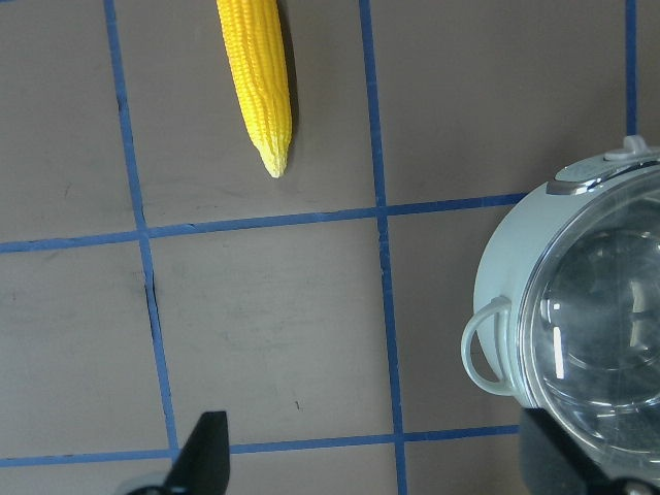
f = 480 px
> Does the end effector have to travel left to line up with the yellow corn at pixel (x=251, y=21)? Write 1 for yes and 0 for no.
1
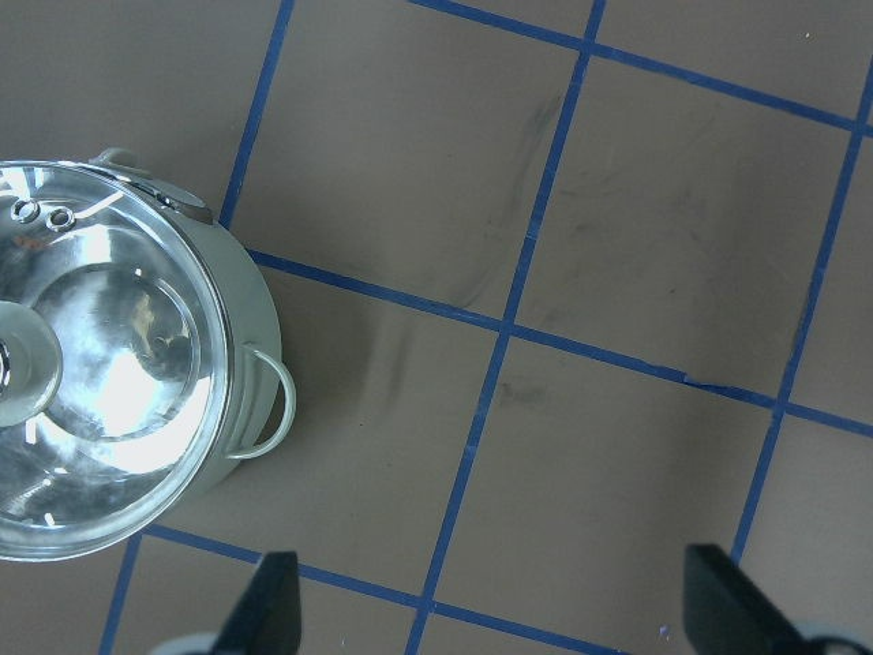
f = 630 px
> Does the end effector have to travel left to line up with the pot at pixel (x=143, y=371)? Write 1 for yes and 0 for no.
1
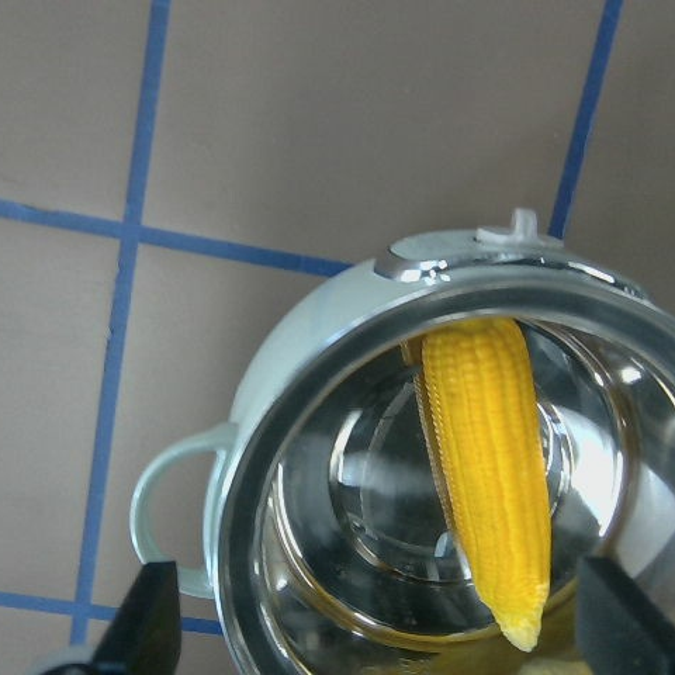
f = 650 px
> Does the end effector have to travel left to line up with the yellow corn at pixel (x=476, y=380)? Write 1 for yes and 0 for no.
0
